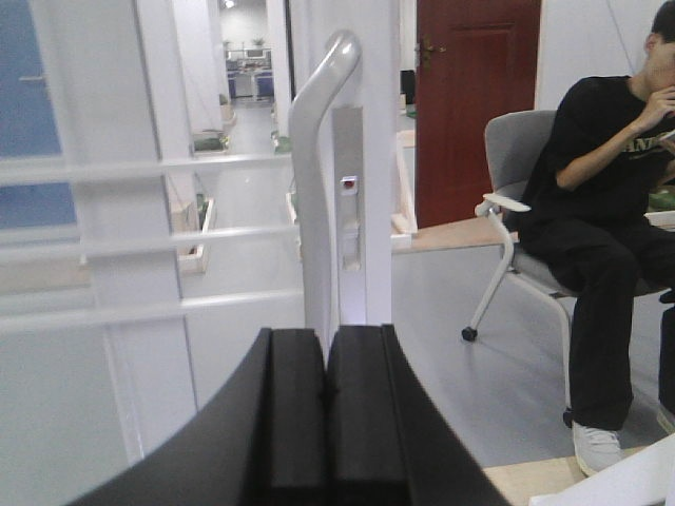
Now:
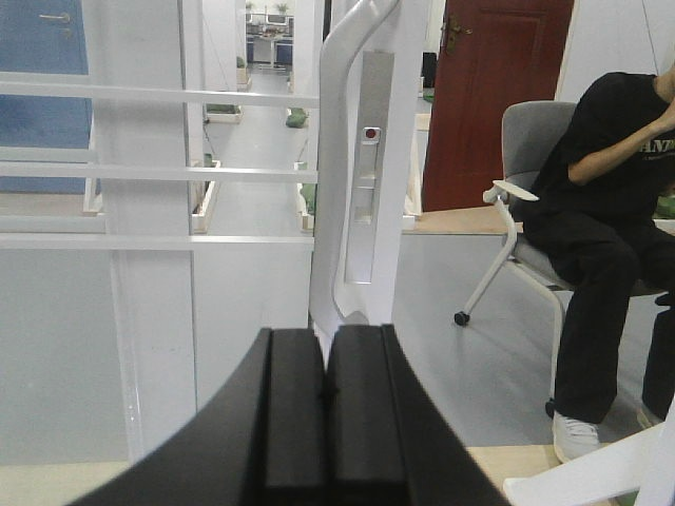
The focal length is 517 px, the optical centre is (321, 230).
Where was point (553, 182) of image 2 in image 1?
[542, 191]
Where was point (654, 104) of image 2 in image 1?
[631, 105]
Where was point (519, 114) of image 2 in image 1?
[501, 127]
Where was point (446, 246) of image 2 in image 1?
[445, 261]
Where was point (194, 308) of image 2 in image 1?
[192, 371]
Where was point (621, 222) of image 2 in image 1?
[615, 223]
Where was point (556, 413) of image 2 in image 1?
[574, 423]
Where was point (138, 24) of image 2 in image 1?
[109, 102]
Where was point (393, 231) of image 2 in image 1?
[384, 270]
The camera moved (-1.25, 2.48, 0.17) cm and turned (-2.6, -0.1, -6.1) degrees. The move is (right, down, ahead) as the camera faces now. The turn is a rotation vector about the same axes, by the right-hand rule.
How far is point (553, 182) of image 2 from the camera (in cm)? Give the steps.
In image 1: (542, 191)
Lens distortion: small
Corrected for the turn = (542, 191) rotated by (2.6, 0.1, 6.1) degrees = (548, 191)
Disparity in y = 191 - 182 = 9 px, too small to triangulate
Estimated depth ≈ 165.8 cm
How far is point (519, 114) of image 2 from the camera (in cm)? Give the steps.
In image 1: (501, 127)
Lens distortion: small
Corrected for the turn = (501, 127) rotated by (2.6, 0.1, 6.1) degrees = (515, 122)
Disparity in y = 122 - 114 = 8 px, too small to triangulate
Estimated depth ≈ 172.9 cm
